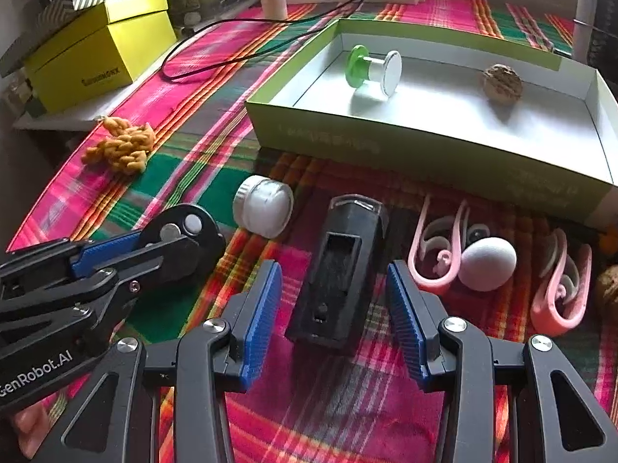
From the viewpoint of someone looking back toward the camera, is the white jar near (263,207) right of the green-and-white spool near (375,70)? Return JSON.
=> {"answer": "yes"}
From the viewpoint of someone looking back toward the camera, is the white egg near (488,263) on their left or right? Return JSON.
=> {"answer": "left"}
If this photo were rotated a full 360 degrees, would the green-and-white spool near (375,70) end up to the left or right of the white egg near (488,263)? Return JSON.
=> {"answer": "left"}
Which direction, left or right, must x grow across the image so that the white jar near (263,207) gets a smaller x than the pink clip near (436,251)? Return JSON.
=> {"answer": "right"}
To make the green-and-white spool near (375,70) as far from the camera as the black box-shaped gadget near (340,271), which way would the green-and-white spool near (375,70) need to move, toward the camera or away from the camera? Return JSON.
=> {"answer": "toward the camera"}
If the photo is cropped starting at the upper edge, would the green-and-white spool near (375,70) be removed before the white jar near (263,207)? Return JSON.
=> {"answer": "yes"}
